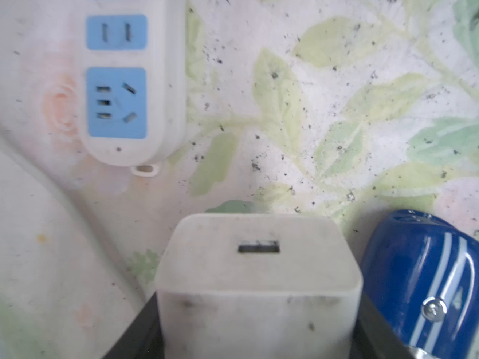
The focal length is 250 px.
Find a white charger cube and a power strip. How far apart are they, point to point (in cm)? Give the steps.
White charger cube: at (258, 278), depth ≈ 6.8 cm
Power strip: at (132, 119), depth ≈ 13.2 cm
Gap across the image ≈ 8.3 cm
Depth gap = 13.2 - 6.8 = 6.4 cm
Straight-line distance = √(gap across the image² + depth gap²) = √(8.3² + 6.4²) = 10.5 cm
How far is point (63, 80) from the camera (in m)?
0.169
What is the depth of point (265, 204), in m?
0.155
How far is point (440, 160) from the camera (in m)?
0.138
